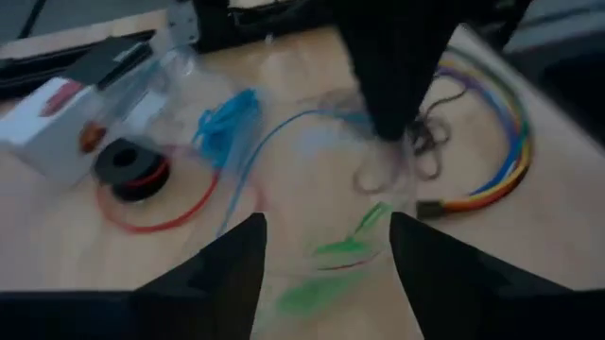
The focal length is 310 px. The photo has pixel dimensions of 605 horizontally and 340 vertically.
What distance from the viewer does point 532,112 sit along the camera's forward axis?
13.73 inches

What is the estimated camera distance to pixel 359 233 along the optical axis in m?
0.281

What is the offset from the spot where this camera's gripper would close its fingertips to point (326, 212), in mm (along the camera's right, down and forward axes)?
(11, 19, 188)

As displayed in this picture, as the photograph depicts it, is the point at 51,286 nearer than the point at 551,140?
Yes

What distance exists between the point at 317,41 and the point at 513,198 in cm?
34.3

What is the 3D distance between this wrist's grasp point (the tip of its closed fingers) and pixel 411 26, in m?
0.083

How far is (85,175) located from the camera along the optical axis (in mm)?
350

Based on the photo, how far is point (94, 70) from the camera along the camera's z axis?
347 mm

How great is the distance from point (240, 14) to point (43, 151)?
1.088 feet

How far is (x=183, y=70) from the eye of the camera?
0.348m

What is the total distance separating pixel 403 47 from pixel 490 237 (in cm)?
22.1

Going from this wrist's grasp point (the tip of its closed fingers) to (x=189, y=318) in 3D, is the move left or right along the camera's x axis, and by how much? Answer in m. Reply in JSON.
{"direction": "left", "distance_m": 0.029}

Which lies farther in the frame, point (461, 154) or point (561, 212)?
point (461, 154)

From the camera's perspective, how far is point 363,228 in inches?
11.18

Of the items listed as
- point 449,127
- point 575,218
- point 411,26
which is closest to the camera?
point 411,26

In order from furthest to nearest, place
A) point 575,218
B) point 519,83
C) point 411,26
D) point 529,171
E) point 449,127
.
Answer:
point 519,83 > point 449,127 > point 529,171 > point 575,218 > point 411,26

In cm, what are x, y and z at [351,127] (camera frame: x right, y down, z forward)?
(5.5, -5.3, 35.9)

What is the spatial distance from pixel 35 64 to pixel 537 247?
68.0 centimetres

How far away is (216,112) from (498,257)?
0.999ft

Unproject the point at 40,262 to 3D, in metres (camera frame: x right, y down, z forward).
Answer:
(-0.254, 0.086, 0.291)

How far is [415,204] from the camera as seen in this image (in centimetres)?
28.6

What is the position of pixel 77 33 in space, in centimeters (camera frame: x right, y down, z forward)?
(-40.8, -25.0, 54.3)

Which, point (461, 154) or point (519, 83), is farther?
point (519, 83)

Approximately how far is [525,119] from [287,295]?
31.5cm

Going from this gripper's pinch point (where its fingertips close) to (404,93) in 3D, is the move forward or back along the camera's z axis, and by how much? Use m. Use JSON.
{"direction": "forward", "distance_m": 0.022}

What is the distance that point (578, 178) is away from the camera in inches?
11.62

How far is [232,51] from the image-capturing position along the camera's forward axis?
0.474 metres
